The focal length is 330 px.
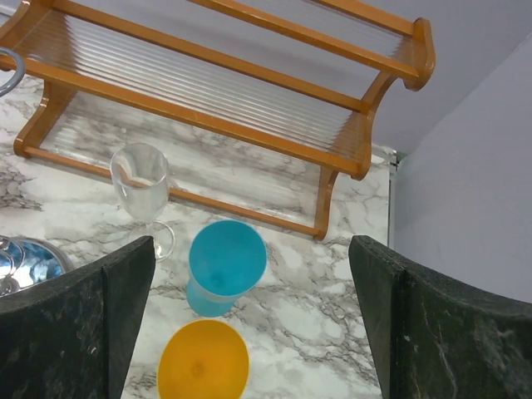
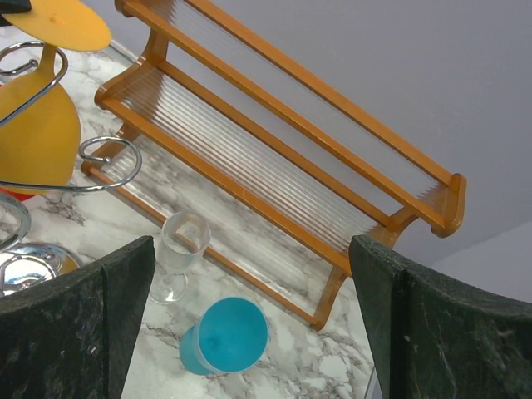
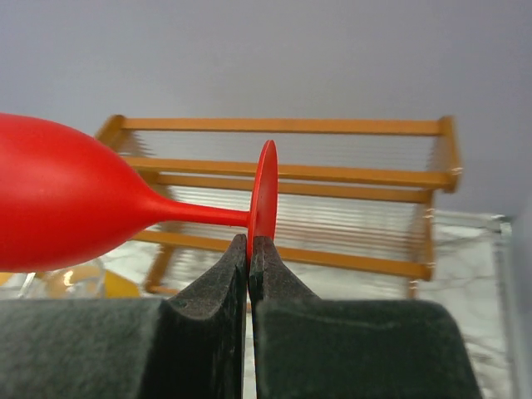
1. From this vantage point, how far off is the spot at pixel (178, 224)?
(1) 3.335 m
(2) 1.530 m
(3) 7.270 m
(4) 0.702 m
(4) 0.702 m
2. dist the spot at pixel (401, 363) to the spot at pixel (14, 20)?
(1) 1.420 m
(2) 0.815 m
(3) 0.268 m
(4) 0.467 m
(2) 0.815 m
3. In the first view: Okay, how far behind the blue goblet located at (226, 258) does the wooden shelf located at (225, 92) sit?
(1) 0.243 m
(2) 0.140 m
(2) 0.140 m
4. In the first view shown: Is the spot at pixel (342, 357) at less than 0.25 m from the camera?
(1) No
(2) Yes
(1) No
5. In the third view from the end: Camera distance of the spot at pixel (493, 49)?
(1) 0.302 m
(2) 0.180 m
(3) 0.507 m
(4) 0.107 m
(3) 0.507 m
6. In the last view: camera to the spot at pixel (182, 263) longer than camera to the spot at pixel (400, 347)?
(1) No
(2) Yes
(2) Yes
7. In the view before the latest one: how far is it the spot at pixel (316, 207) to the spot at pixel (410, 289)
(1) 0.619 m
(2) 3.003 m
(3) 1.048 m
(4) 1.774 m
(1) 0.619 m
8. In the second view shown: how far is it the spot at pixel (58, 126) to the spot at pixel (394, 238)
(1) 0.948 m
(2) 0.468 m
(2) 0.468 m
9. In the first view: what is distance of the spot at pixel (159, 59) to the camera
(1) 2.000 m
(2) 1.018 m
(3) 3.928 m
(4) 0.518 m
(4) 0.518 m
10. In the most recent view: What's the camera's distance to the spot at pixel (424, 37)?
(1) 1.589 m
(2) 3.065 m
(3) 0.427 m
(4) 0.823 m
(3) 0.427 m
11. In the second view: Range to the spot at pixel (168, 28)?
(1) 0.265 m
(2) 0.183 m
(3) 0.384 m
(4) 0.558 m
(3) 0.384 m
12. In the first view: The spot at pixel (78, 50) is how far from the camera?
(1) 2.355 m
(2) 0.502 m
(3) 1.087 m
(2) 0.502 m
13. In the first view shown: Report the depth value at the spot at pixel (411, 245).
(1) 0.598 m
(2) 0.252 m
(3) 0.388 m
(1) 0.598 m
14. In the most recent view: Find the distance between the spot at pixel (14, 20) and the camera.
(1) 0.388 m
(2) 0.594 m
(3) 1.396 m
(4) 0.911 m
(2) 0.594 m
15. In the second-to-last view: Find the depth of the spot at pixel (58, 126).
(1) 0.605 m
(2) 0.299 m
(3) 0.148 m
(2) 0.299 m
